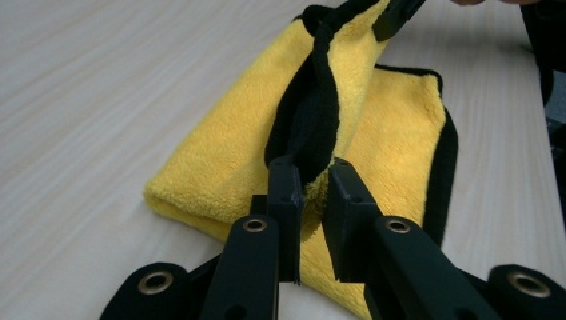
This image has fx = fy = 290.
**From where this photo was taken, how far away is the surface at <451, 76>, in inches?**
About 10.4 in.

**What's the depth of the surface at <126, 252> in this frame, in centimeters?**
About 14.8 cm.

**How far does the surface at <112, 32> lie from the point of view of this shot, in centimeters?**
About 24.5 cm.

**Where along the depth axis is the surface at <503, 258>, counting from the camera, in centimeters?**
It's roughly 16.9 cm from the lens.

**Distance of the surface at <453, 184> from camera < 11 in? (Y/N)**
Y

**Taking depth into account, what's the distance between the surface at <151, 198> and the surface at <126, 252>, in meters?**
Looks like 0.030 m.

